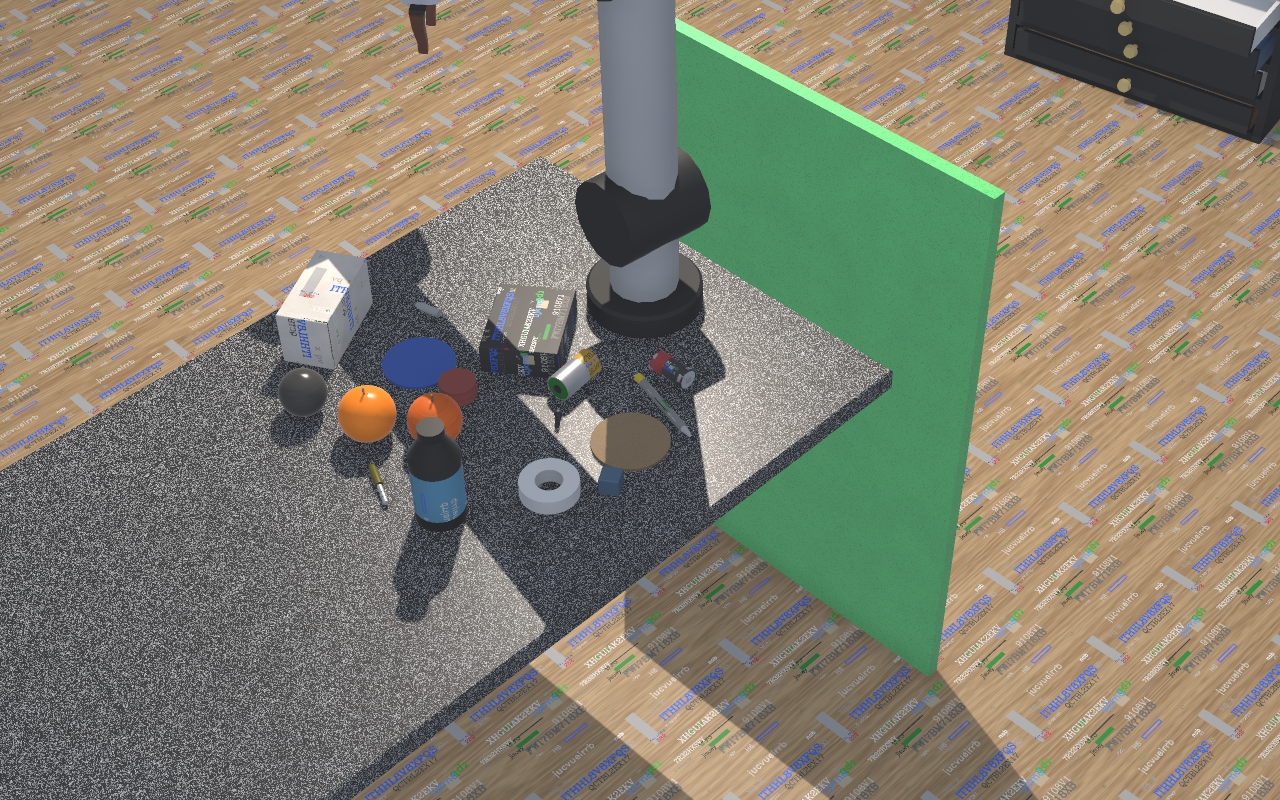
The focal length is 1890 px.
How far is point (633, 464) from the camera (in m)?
2.13
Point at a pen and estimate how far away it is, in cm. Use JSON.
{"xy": [662, 404], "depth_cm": 219.4}
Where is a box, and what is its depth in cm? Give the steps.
Pixel: (324, 309)
Edge pixels: (294, 361), (354, 256)
Apparent size = √((354 − 294)² + (361 − 256)²) = 121 px
Physical size ≈ 14.7 cm
Depth = focal length × physical size / apparent size = 1890 × 14.7 / 121 = 229.6 cm
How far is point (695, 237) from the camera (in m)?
2.67
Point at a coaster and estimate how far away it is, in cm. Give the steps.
Pixel: (630, 441)
Edge pixels: (590, 442), (670, 442)
Apparent size = 670 − 590 = 80 px
Physical size ≈ 9.1 cm
Depth = focal length × physical size / apparent size = 1890 × 9.1 / 80 = 215.0 cm
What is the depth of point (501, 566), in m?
2.03
